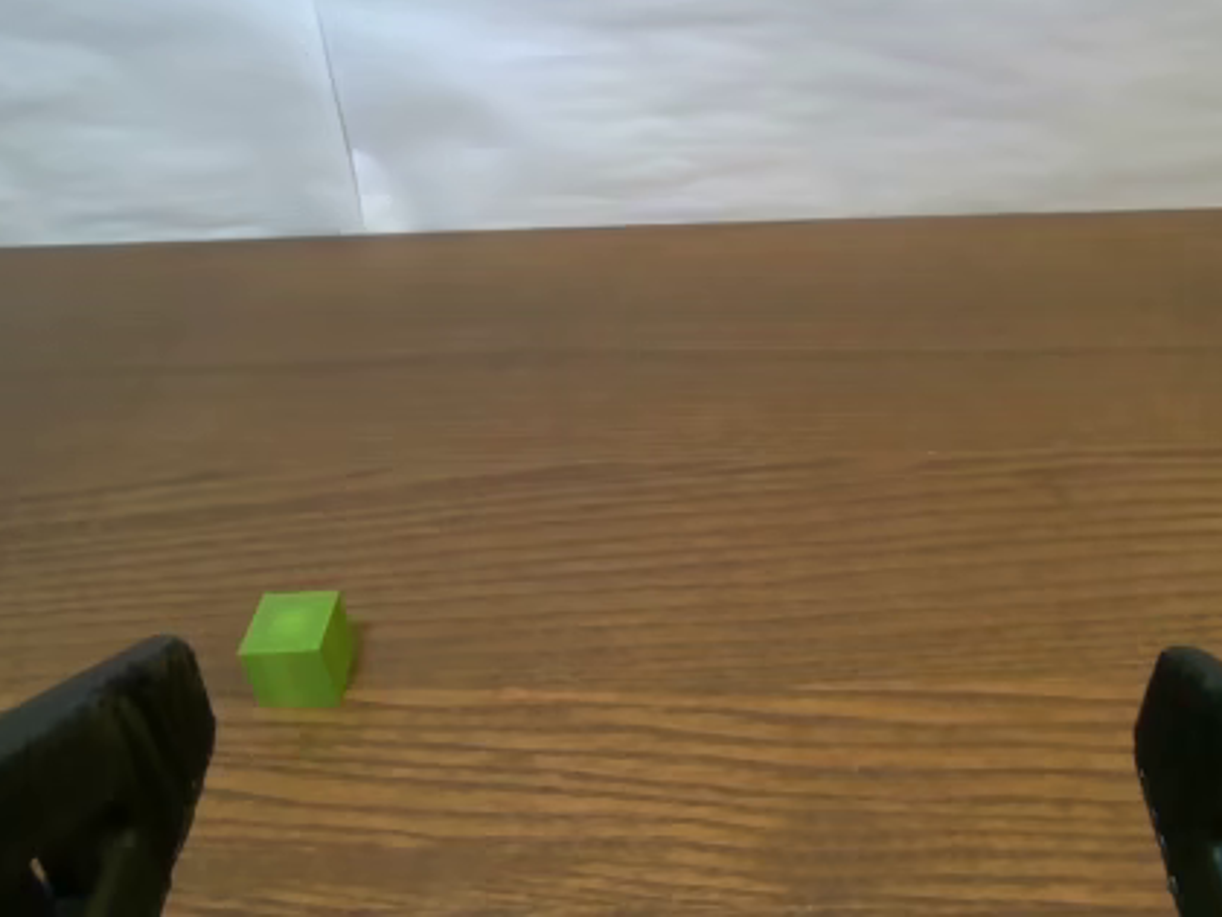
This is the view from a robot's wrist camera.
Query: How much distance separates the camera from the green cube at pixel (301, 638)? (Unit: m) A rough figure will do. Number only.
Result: 0.31
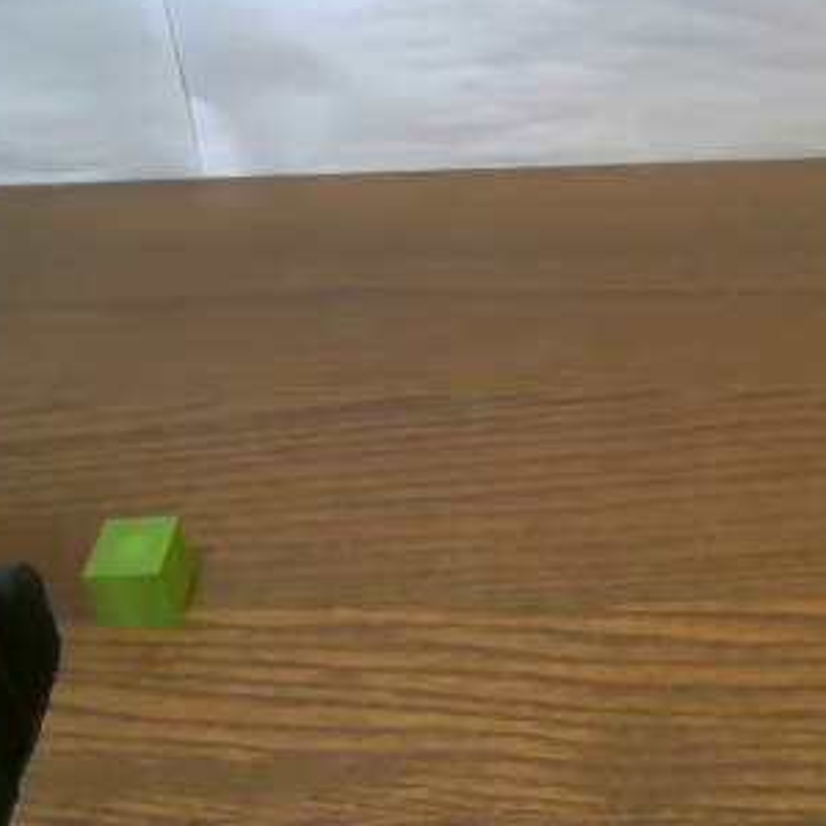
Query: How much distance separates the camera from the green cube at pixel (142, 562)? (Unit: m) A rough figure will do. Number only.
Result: 0.31
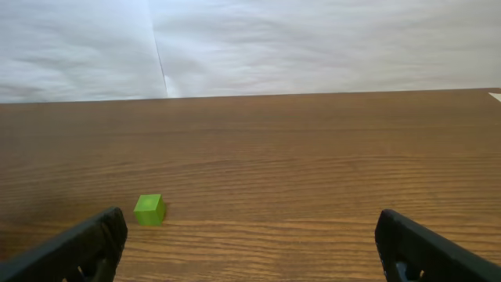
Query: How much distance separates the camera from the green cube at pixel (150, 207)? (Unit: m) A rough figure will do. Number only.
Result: 0.31
